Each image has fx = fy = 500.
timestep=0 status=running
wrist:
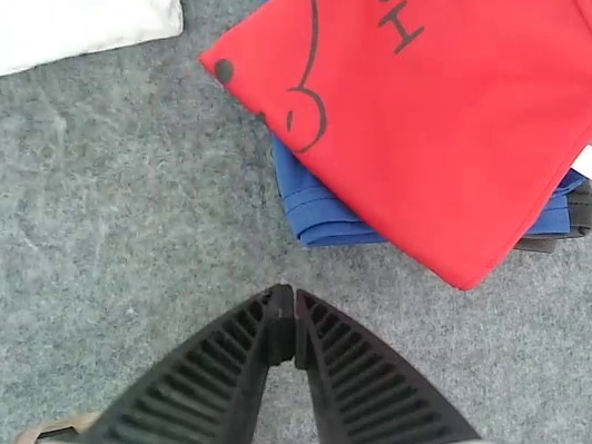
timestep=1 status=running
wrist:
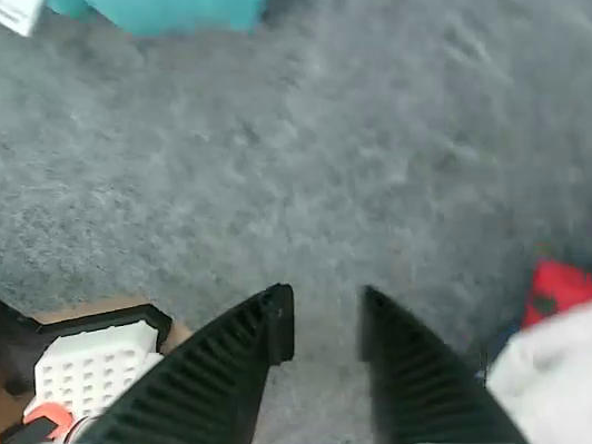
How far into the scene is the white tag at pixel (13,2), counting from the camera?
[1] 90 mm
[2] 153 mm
[2] 153 mm
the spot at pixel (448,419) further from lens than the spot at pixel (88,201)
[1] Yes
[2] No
[2] No
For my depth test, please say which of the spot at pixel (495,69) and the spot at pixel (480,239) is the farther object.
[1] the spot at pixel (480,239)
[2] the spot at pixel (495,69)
[1] the spot at pixel (480,239)
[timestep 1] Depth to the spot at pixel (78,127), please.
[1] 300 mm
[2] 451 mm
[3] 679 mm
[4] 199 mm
[4] 199 mm
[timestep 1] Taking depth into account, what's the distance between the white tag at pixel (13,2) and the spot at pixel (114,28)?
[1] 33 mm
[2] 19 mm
[1] 33 mm
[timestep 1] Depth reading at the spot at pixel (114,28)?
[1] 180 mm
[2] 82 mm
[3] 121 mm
[1] 180 mm
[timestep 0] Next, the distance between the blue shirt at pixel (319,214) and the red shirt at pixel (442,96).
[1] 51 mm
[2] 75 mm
[2] 75 mm
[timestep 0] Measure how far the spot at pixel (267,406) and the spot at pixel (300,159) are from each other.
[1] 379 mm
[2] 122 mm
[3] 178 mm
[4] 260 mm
[2] 122 mm
